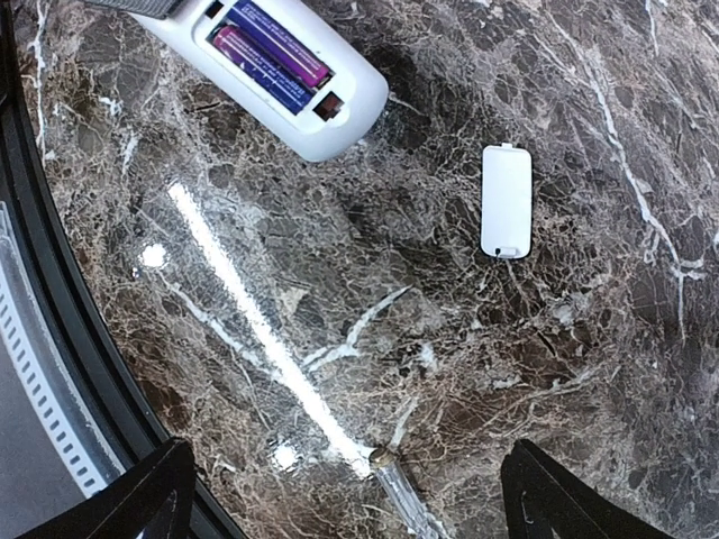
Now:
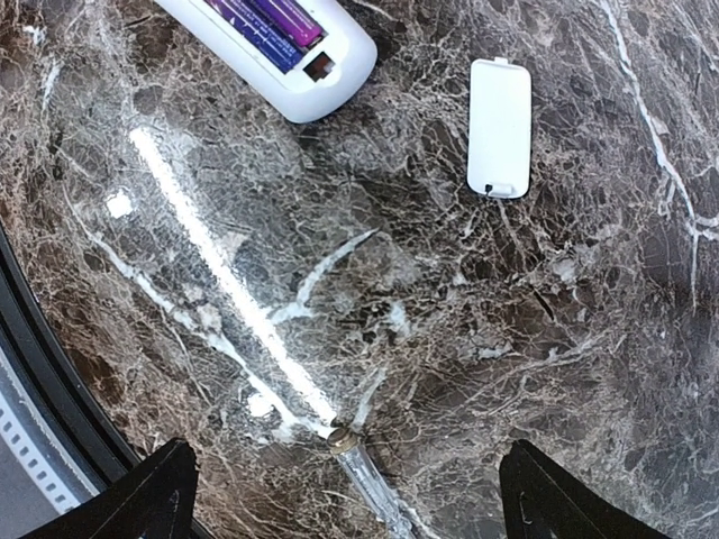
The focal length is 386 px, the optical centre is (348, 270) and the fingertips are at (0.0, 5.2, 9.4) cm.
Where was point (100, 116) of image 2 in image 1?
[178, 185]
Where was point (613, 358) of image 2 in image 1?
[610, 387]
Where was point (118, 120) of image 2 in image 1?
[195, 191]
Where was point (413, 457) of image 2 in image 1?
[440, 474]
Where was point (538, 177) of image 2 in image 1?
[539, 240]
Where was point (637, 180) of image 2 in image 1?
[624, 234]
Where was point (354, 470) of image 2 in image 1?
[390, 483]
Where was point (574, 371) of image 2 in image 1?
[575, 398]
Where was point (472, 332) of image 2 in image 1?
[487, 367]
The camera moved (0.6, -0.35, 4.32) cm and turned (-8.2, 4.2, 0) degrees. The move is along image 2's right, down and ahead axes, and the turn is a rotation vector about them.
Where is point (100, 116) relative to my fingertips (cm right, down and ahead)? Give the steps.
Same point in image 1: (178, 185)
Lens distortion: too large to triangulate
Depth by eye ≈ 15.8 cm
Right of the camera ≈ -12.7 cm
Down from the camera ≈ -7.9 cm
Offset = (right, down, depth) − fingertips = (-12.7, -7.9, 15.8) − (0.0, 5.2, 9.4) = (-12.7, -13.1, 6.4) cm
Between the fingers? no
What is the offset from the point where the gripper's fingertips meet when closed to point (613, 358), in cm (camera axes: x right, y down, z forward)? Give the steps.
Same point in image 1: (610, 387)
Lens distortion: too large to triangulate
Depth by eye ≈ 16.1 cm
Right of the camera ≈ 13.5 cm
Down from the camera ≈ 4.5 cm
Offset = (right, down, depth) − fingertips = (13.5, 4.5, 16.1) − (0.0, 5.2, 9.4) = (13.5, -0.7, 6.7) cm
Between the fingers? no
